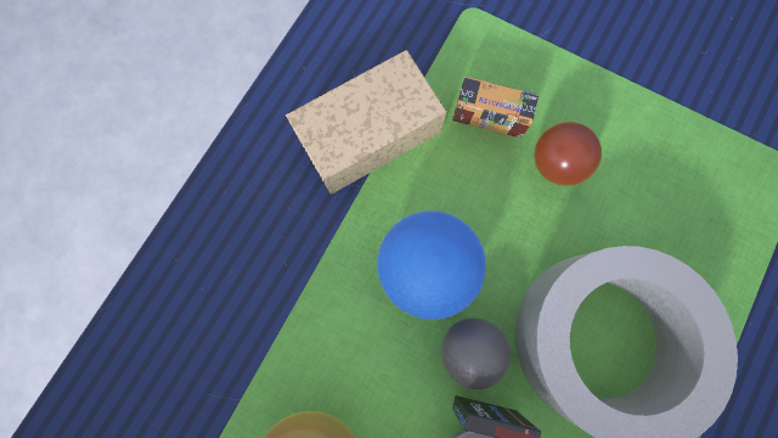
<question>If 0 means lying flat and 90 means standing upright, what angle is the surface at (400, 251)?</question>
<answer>38°</answer>
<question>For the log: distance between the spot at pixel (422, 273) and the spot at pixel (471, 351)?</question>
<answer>57 millimetres</answer>
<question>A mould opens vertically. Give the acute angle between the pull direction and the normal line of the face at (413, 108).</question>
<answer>0°</answer>
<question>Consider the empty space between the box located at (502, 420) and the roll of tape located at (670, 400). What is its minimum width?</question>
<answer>17 millimetres</answer>
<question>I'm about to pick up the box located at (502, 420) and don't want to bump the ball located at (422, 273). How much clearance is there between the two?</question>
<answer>51 millimetres</answer>
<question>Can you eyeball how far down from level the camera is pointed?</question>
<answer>79°</answer>
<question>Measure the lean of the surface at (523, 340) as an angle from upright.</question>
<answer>0°</answer>
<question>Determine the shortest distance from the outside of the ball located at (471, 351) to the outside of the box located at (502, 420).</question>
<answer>9 millimetres</answer>
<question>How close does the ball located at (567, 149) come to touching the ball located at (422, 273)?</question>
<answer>66 millimetres</answer>
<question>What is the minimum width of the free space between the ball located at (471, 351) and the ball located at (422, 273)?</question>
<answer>7 millimetres</answer>
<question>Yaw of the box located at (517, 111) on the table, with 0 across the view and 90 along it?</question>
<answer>15°</answer>
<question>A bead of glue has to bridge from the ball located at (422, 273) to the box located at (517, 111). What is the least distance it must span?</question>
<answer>76 millimetres</answer>
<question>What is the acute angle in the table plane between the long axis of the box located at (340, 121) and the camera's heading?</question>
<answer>62°</answer>
